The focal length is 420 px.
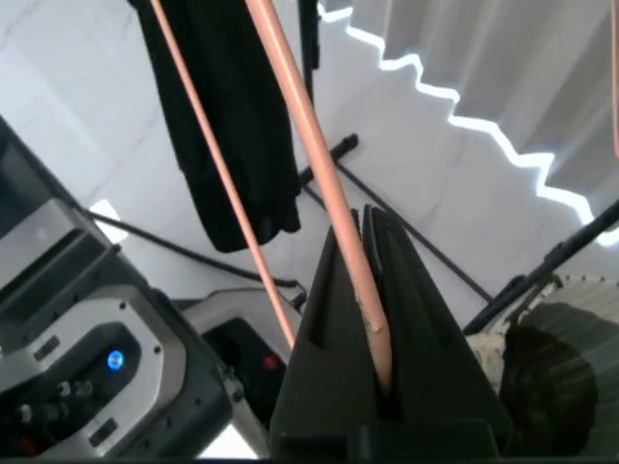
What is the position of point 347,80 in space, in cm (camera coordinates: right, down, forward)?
(14.9, -59.0, 162.3)

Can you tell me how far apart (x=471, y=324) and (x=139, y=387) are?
1027 millimetres

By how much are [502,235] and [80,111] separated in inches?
62.69

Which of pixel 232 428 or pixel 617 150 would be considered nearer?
pixel 232 428

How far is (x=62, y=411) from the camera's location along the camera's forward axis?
0.395m

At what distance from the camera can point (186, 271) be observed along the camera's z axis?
1.319 m

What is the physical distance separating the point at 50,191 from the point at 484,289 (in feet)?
3.814

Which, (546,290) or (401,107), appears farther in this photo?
(401,107)

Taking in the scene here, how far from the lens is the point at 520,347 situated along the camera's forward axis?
111.2 cm

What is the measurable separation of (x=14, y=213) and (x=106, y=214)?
1008 mm

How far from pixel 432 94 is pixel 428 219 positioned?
51.0cm

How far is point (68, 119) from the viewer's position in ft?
5.271

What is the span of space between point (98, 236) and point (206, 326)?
0.565 metres

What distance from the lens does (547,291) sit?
0.779 m

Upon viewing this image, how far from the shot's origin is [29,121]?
162.5cm

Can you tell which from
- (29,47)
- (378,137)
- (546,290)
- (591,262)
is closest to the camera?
(546,290)

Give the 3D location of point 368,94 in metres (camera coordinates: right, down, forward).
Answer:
(0.225, -0.525, 1.590)

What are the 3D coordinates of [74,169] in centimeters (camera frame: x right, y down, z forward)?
(-83.2, -22.2, 150.6)

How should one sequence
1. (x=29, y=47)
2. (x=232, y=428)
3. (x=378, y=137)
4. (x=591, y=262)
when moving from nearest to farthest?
(x=232, y=428) → (x=591, y=262) → (x=378, y=137) → (x=29, y=47)

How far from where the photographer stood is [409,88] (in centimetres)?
157.8

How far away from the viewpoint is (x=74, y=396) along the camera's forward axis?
0.400m

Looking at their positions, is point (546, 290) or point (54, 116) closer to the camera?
point (546, 290)

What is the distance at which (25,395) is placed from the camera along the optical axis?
0.397 metres
